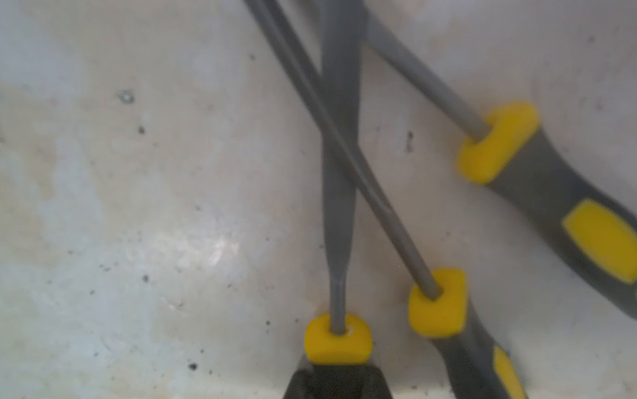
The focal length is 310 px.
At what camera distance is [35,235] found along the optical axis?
0.252ft

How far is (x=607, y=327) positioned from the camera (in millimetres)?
80

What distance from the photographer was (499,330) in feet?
0.268

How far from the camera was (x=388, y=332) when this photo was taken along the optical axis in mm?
83

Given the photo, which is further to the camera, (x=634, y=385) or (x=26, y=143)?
(x=634, y=385)

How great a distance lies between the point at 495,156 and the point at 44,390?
13.6 centimetres

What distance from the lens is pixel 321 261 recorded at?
7.6 cm

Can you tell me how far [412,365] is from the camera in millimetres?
87

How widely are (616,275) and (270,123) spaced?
0.078 m

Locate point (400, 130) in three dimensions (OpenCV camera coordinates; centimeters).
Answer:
(1.7, -1.3, 6.2)

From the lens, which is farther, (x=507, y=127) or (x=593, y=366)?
(x=593, y=366)

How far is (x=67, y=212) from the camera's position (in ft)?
0.243

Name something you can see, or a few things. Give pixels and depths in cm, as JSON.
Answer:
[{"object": "loose files", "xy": [571, 202], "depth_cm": 5.9}]

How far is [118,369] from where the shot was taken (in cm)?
9.3

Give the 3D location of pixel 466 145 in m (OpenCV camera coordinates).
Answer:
(0.031, -0.010, 0.062)

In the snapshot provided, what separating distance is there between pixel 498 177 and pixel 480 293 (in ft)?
0.108

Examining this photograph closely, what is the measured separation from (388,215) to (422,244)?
0.015 metres
